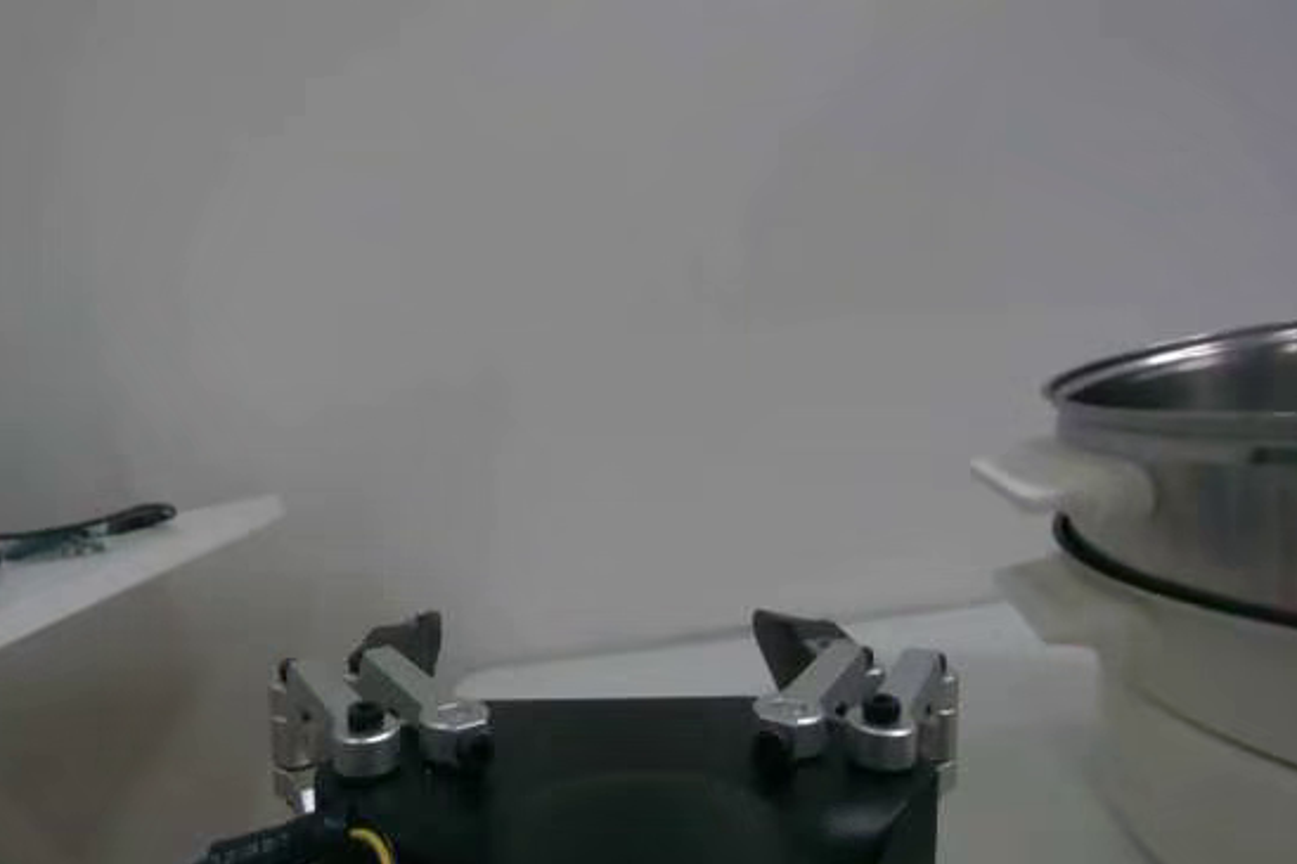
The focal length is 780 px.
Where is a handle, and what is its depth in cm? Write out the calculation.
Pixel: (1049, 476)
Edge pixels: (973, 467), (1154, 489)
Size in pixels = √((1154 - 973)² + (489 - 467)²) = 182 px
Actual size ≈ 7.5 cm
Distance = focal length × actual size / size in pixels = 780 × 7.5 / 182 = 32.1 cm
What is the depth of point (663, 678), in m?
0.65
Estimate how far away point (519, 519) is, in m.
0.73
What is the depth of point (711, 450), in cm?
69.2
